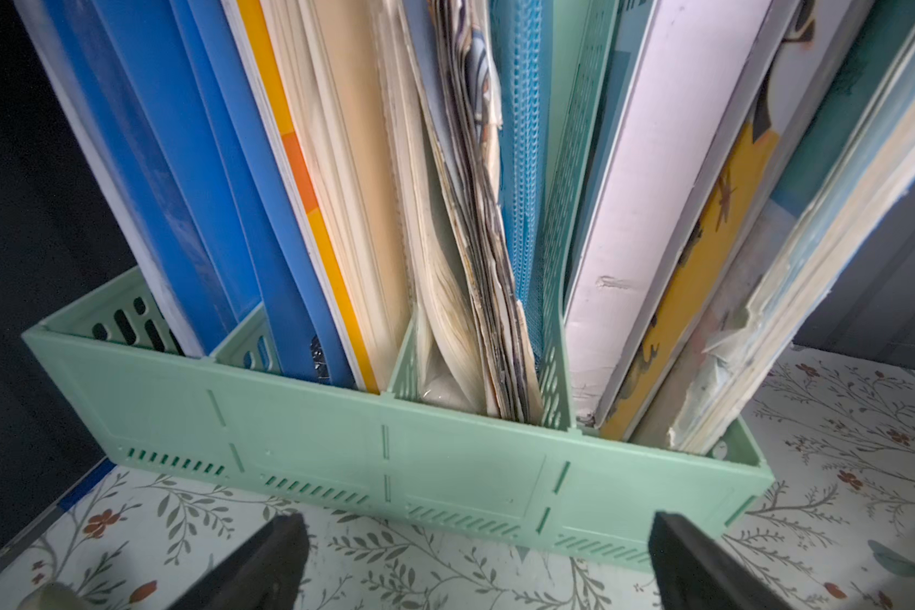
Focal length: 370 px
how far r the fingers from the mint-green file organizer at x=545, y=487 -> My estimate: 8.1 cm.
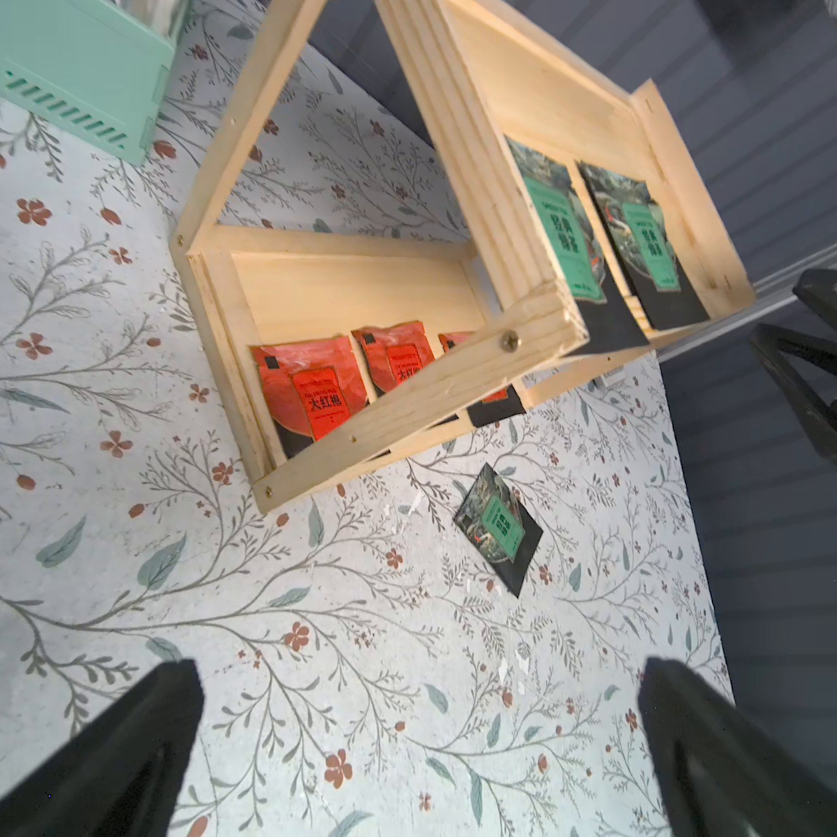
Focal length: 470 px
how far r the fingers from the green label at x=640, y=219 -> My estimate: 25.3 cm.
